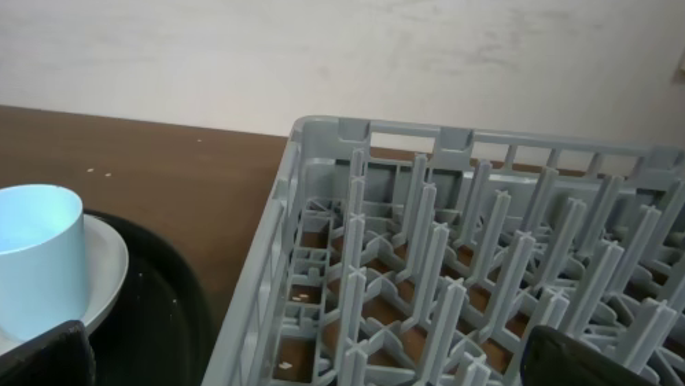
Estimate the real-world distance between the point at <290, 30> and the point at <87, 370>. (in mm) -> 538mm
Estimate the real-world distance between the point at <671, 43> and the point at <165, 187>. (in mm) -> 607mm
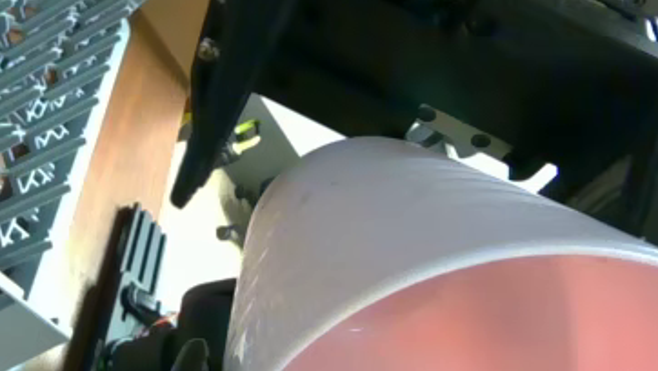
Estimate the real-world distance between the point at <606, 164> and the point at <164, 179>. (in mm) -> 620mm
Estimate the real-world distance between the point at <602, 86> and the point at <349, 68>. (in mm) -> 68mm
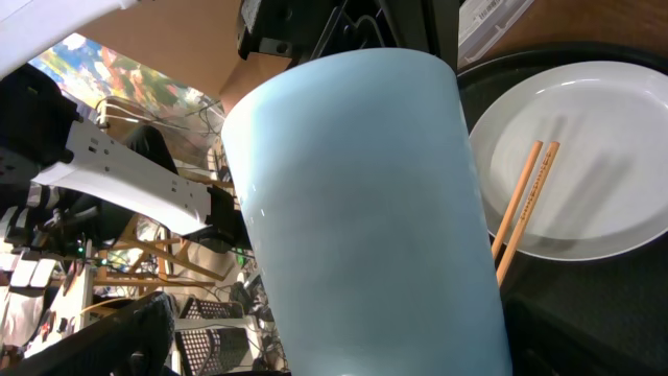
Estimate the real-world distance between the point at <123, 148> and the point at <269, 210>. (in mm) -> 371mm
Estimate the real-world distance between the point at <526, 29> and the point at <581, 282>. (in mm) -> 281mm
